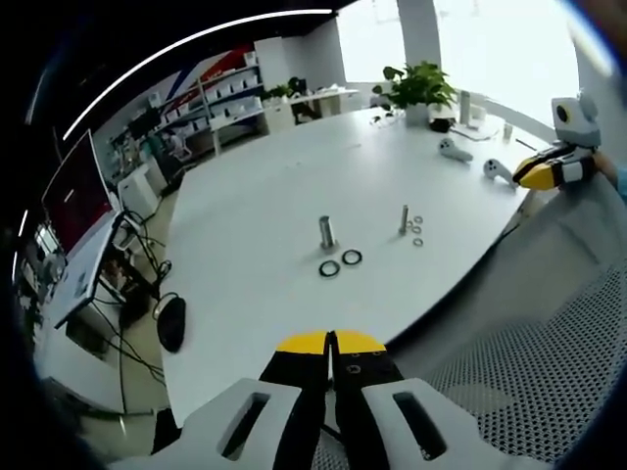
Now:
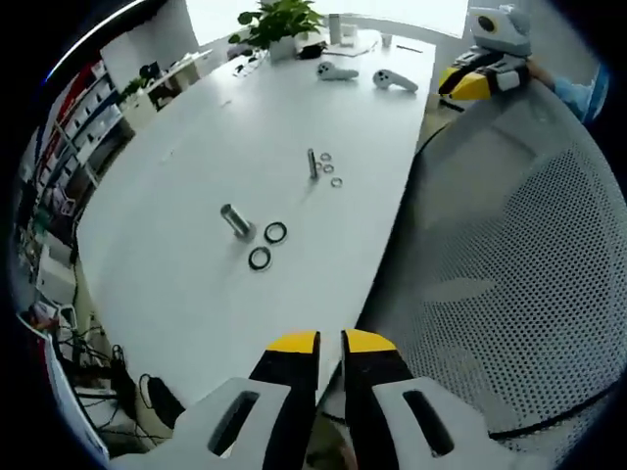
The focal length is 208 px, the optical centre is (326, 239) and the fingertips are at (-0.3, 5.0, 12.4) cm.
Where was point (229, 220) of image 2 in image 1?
[322, 229]
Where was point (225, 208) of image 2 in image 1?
[324, 218]
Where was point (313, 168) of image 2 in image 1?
[403, 222]
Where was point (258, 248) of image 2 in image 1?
[332, 261]
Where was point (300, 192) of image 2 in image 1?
[385, 237]
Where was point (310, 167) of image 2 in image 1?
[401, 220]
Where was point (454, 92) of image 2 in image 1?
[521, 180]
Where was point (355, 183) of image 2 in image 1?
[432, 248]
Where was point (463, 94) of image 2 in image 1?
[529, 183]
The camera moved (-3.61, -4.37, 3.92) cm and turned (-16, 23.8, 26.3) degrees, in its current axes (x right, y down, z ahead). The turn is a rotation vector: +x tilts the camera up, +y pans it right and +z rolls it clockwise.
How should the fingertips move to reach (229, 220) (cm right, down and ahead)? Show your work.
Same point in image 1: (322, 229)
Lens distortion: small
Corrected for the turn = (322, 229) rotated by (16, -23.8, -26.3) degrees = (210, 191)
Parallax in y = 191 - 220 = -29 px
Pixels from centre = 191 - 239 = -48 px
Depth = (focal length × move down - pixels from centre × move ahead) / parallax = (208 × (-4.37) - (-48) × 3.92) / (-29) = (-908.96 - (-188.16)) / (-29) = -720.8 / (-29) = 24.9 cm
Right of the camera ≈ -12.6 cm
Down from the camera ≈ -2.4 cm
From the fingertips = (right, down, depth) - fingertips = (-12.6, -2.4, 24.9) - (-0.3, 5.0, 12.4) = (-12.3, -7.4, 12.5) cm
Between the fingers? no
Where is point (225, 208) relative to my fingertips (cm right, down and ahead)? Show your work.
Same point in image 1: (324, 218)
Lens distortion: too large to triangulate
Depth ≈ 24.6 cm
Right of the camera ≈ -13.1 cm
Down from the camera ≈ -4.0 cm
From the fingertips = (right, down, depth) - fingertips = (-13.1, -4.0, 24.6) - (-0.3, 5.0, 12.4) = (-12.8, -9.0, 12.2) cm
Between the fingers? no
